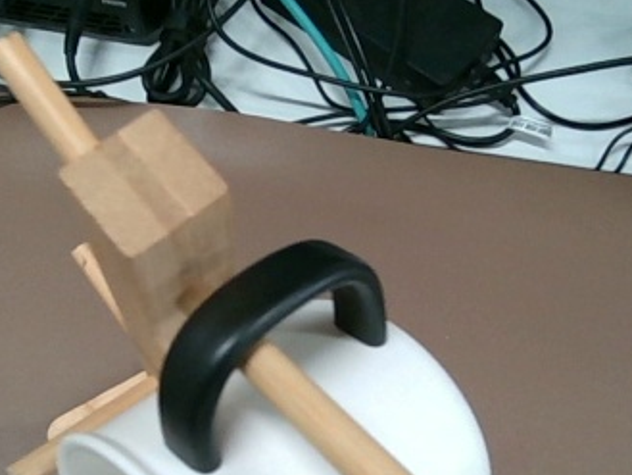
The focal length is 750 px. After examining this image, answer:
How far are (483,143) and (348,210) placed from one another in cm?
12.5

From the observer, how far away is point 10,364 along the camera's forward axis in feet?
1.540

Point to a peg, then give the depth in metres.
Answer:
(342, 449), 0.132 metres

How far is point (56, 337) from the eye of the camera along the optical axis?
0.480 m

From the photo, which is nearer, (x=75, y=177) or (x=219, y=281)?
(x=75, y=177)

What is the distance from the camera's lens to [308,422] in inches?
5.46

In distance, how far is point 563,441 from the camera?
1.554ft

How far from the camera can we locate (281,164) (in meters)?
0.553

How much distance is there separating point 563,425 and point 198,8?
15.95 inches

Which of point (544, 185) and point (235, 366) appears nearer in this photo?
point (235, 366)

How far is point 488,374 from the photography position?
1.611ft

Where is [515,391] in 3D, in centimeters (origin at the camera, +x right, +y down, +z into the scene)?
(13.0, 10.1, 48.7)

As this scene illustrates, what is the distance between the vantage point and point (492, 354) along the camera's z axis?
0.498 metres

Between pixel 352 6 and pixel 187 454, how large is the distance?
19.47 inches

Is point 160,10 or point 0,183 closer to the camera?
point 0,183

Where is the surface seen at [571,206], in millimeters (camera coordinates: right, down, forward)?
(184, -21, 556)

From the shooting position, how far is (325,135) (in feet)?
1.862

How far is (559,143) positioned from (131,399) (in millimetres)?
448
